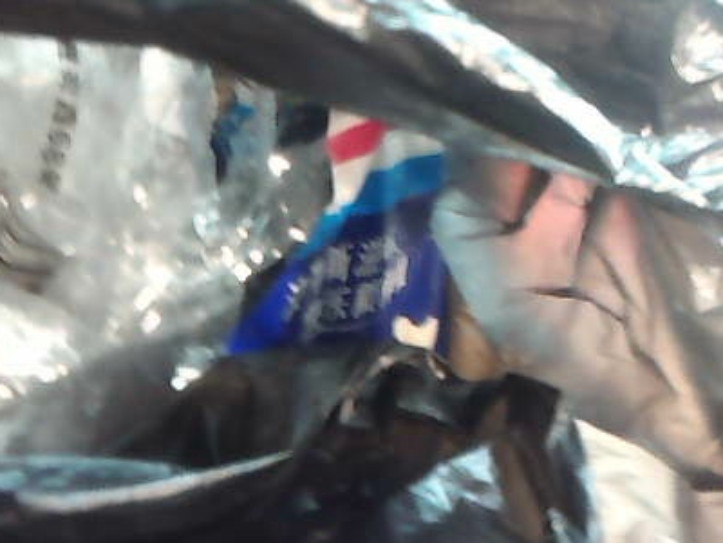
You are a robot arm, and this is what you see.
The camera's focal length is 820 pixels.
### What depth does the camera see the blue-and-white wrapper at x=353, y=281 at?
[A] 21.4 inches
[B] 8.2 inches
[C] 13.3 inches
[B] 8.2 inches

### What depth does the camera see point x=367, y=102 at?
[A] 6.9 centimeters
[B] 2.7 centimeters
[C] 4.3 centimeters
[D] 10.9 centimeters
[D] 10.9 centimeters

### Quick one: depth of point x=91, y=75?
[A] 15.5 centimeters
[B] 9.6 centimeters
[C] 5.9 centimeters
[A] 15.5 centimeters

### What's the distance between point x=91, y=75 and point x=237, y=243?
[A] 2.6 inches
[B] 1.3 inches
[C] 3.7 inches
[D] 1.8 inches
[D] 1.8 inches

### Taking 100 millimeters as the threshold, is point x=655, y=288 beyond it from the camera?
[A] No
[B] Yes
[B] Yes

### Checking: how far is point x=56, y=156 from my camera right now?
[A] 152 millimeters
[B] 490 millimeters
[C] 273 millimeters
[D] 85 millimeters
[A] 152 millimeters

